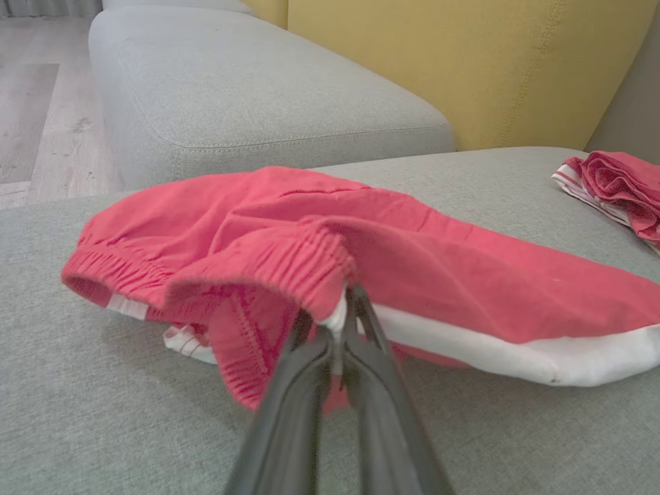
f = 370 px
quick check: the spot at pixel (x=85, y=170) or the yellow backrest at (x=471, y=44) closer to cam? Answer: the yellow backrest at (x=471, y=44)
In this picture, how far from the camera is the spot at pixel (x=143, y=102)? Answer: 22.3 inches
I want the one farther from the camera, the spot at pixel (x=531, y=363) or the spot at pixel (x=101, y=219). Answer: the spot at pixel (x=101, y=219)
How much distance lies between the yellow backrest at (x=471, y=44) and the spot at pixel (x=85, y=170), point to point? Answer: 39.5 inches
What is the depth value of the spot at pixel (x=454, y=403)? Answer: 6.9 inches
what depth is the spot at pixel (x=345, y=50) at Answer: 42.4 inches
